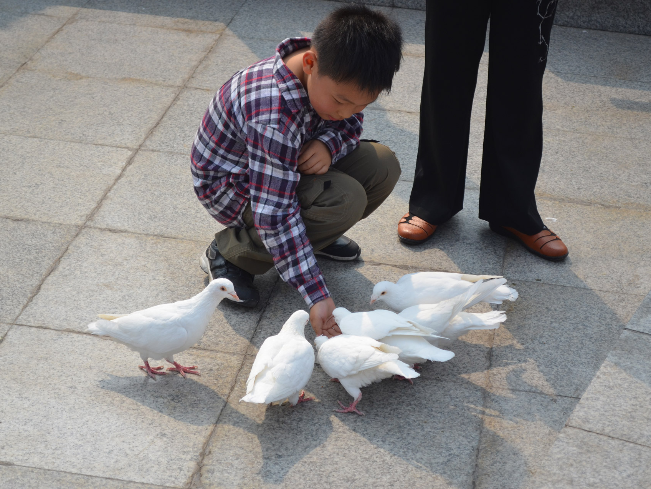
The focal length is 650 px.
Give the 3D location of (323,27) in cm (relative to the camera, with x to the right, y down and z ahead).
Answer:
(-1, -89, 267)

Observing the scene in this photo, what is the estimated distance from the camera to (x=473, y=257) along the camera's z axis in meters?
3.73

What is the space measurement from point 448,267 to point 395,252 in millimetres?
319

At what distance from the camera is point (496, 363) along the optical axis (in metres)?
3.01

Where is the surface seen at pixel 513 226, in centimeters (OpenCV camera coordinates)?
(109, -10, 373)

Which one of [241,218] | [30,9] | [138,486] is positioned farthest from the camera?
[30,9]

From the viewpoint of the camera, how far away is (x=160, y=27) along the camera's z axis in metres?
6.29

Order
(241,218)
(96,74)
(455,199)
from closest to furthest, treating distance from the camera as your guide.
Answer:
(241,218)
(455,199)
(96,74)

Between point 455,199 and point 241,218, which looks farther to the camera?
point 455,199

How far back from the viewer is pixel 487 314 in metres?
3.03

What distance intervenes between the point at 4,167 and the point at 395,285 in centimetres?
281

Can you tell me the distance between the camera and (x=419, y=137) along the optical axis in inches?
147

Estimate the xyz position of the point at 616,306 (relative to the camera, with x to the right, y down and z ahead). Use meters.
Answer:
(1.51, 0.32, 3.34)

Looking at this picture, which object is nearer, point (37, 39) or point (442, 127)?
point (442, 127)

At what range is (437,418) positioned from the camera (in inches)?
108

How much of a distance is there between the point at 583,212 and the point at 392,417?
2143 mm

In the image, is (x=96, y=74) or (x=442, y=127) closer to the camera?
(x=442, y=127)

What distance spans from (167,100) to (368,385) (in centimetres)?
330

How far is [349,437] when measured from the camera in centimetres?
265

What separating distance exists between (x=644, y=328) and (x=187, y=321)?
213cm

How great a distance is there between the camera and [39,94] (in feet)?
16.9

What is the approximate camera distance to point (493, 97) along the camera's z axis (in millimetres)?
3433

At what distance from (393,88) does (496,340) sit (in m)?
2.95
